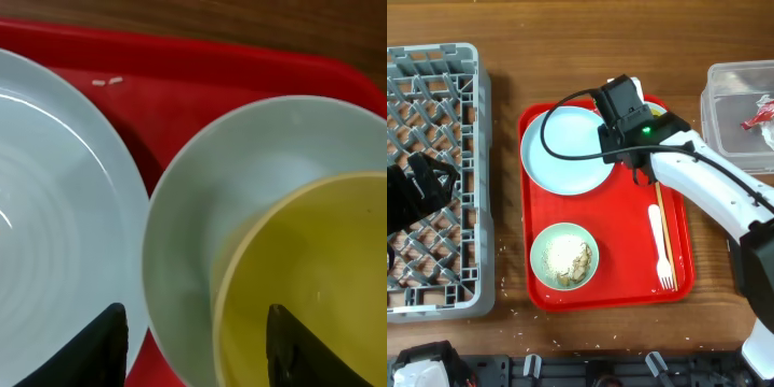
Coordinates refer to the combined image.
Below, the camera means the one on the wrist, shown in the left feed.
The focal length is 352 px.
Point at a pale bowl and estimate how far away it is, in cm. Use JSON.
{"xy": [200, 203], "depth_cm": 14.8}
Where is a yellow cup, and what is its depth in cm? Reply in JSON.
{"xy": [373, 279], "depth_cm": 12.7}
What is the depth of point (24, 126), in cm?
16.3
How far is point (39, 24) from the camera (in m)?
0.162
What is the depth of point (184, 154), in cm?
12.9
